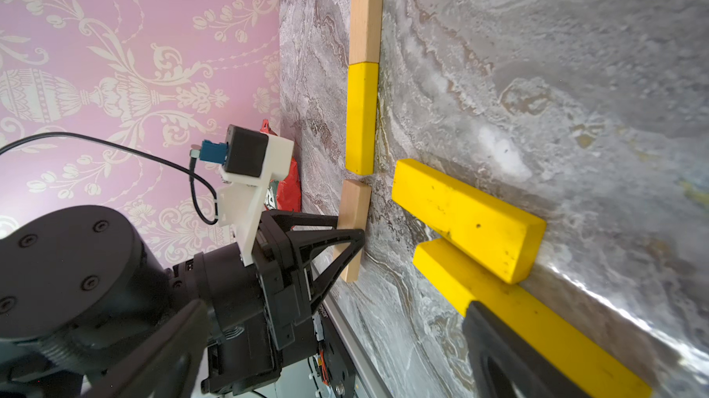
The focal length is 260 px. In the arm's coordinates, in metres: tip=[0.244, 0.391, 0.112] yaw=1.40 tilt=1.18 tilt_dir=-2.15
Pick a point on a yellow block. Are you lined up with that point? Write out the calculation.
Yellow block: pixel (498, 234)
Spot straight below the gripper: (490, 272)
Offset right in the picture ≈ 0.003 m
Offset up in the picture ≈ 0.019 m
Picture right, in the arm's axes = (cos(yaw), sin(yaw)) = (cos(1.40), sin(1.40)) = (0.170, 0.985)
Picture up, in the arm's axes = (-sin(yaw), cos(yaw)) = (-0.985, 0.170)
Move = offset right × picture right + offset up × picture up = 0.003 × (0.170, 0.985) + 0.019 × (-0.985, 0.170) = (-0.018, 0.006) m
New position = tip + move = (0.244, 0.391) + (-0.018, 0.006) = (0.226, 0.397) m
Length of the move = √((-0.018)² + 0.006²) = 0.019 m
Lined up (within 0.02 m)? 0.019 < 0.02, so yes
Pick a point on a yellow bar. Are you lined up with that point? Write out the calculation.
Yellow bar: pixel (362, 72)
Spot straight below the gripper: (490, 272)
Offset right in the picture ≈ -0.116 m
Offset up in the picture ≈ 0.113 m
Picture right, in the arm's axes = (cos(yaw), sin(yaw)) = (cos(1.40), sin(1.40)) = (0.170, 0.985)
Picture up, in the arm's axes = (-sin(yaw), cos(yaw)) = (-0.985, 0.170)
Move = offset right × picture right + offset up × picture up = -0.116 × (0.170, 0.985) + 0.113 × (-0.985, 0.170) = (-0.131, -0.095) m
New position = tip + move = (0.244, 0.391) + (-0.131, -0.095) = (0.113, 0.296) m
Length of the move = √((-0.131)² + (-0.095)²) = 0.162 m
Lined up (within 0.02 m)? 0.162 ≥ 0.02, so no
